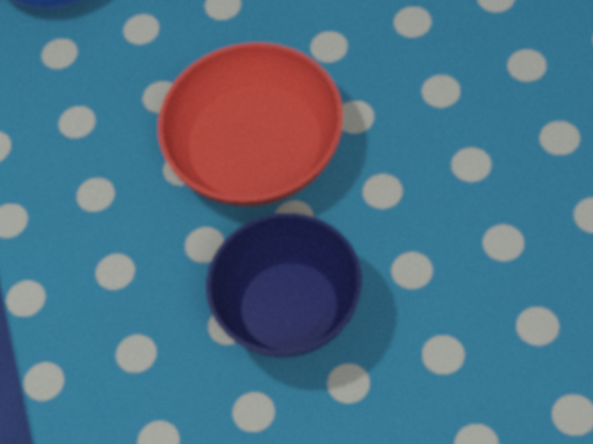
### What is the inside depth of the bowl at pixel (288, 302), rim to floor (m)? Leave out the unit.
0.031

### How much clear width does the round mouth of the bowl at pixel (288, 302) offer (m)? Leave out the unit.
0.078

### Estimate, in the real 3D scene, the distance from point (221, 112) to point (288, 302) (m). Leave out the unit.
0.134

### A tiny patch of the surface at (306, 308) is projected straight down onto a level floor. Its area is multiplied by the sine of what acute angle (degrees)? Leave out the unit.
90

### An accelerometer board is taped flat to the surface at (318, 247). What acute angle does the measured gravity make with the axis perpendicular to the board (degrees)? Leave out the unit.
66

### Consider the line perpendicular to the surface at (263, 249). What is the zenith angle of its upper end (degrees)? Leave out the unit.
64

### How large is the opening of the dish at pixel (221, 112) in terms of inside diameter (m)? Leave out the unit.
0.102

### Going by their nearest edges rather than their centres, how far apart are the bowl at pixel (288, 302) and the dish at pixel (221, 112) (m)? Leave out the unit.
0.017

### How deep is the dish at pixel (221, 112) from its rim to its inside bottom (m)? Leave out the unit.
0.023

